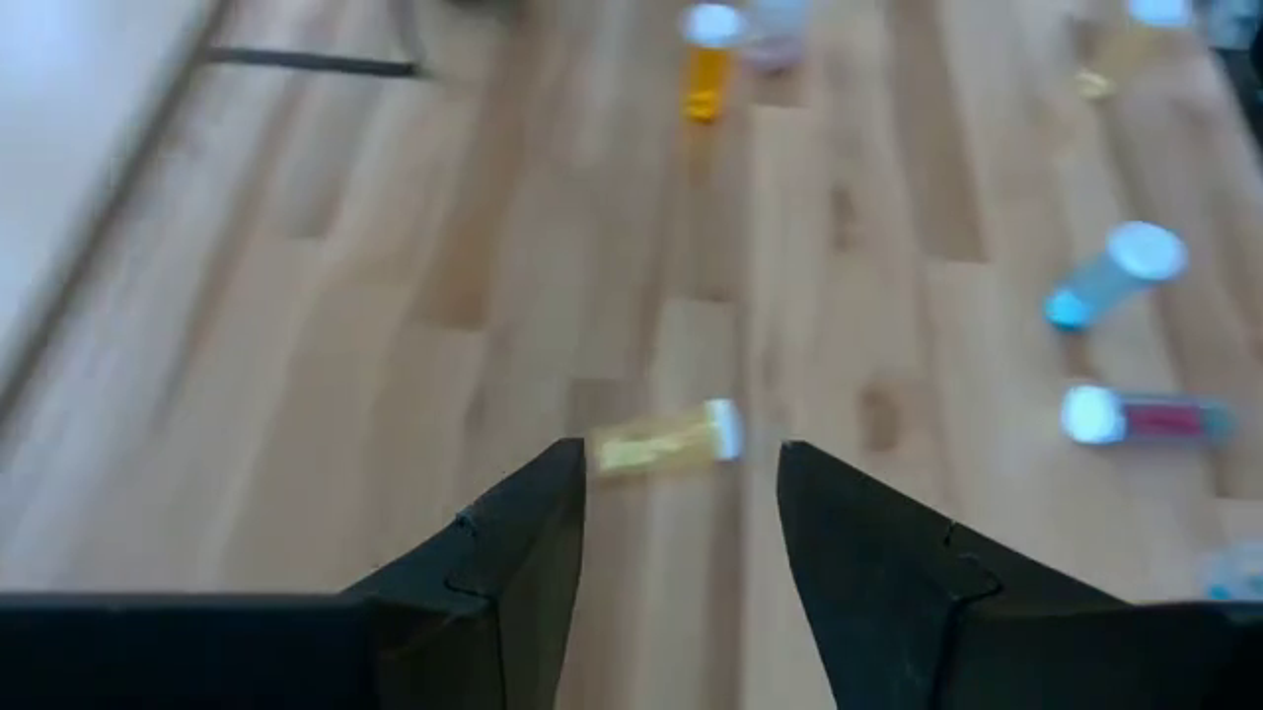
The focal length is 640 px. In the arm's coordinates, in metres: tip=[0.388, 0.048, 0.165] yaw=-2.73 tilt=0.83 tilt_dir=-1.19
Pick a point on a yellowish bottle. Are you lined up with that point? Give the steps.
Yellowish bottle: pixel (713, 52)
Spot straight below the gripper: (647, 604)
Error right in the image ≈ 0.035 m
Error up in the image ≈ 0.272 m
Image right, in the arm's axes = (cos(yaw), sin(yaw)) = (cos(-2.73), sin(-2.73)) = (-0.916, -0.400)
Image up, in the arm's axes = (-sin(yaw), cos(yaw)) = (0.400, -0.916)
Move = error right × image right + error up × image up = 0.035 × (-0.916, -0.400) + 0.272 × (0.400, -0.916) = (0.077, -0.263) m
Target = tip + move = (0.388, 0.048) + (0.077, -0.263) = (0.465, -0.215) m
Length of the move = √(0.077² + (-0.263)²) = 0.274 m
Lined up (within 0.02 m)? 0.274 ≥ 0.02, so no
